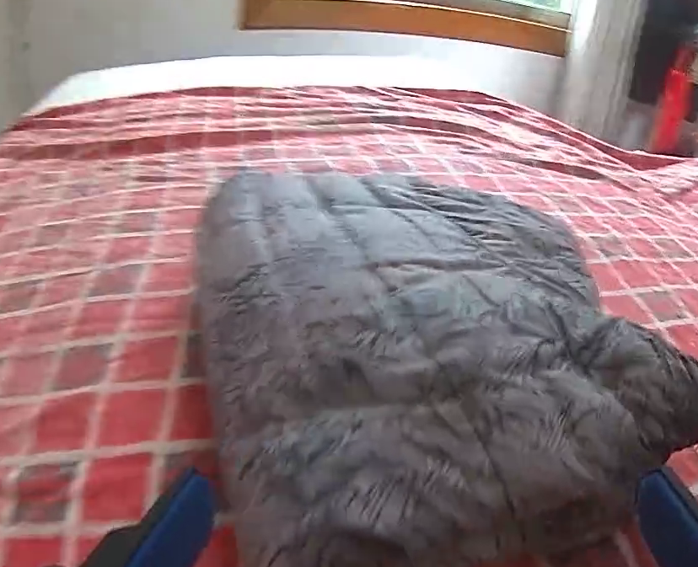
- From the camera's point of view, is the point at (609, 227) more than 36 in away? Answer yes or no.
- no
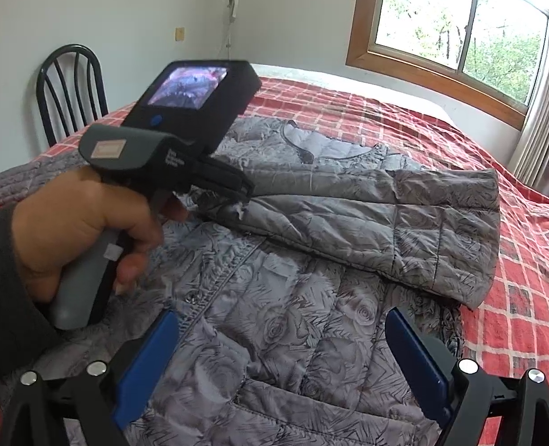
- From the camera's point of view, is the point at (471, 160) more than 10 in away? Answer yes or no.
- yes
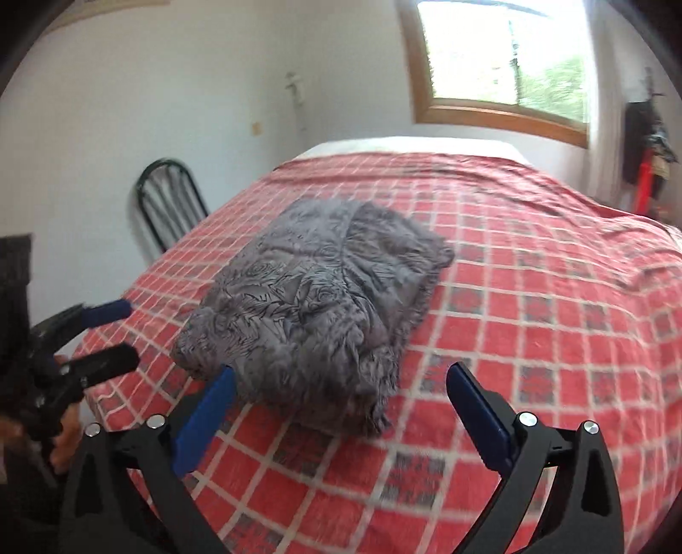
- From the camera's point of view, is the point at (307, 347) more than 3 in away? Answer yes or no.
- yes
